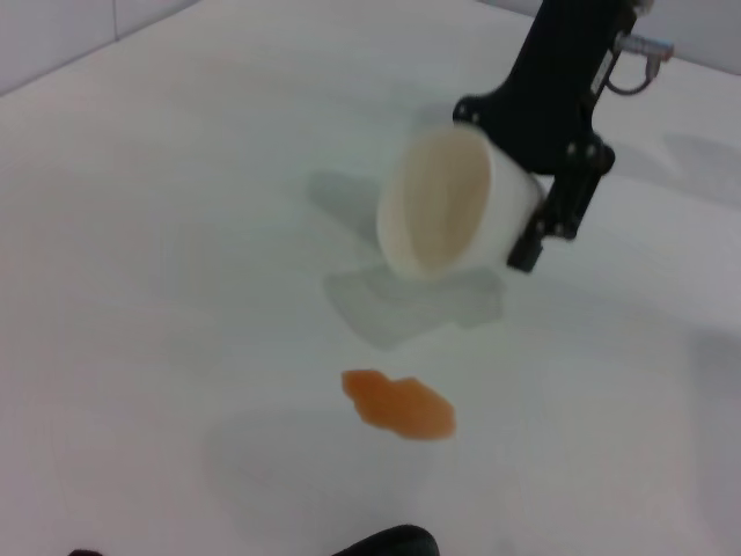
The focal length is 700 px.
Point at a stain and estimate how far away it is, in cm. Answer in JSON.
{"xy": [400, 405], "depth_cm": 35.3}
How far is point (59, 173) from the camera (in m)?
0.450
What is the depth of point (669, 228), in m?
0.531
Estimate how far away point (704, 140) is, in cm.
66.5
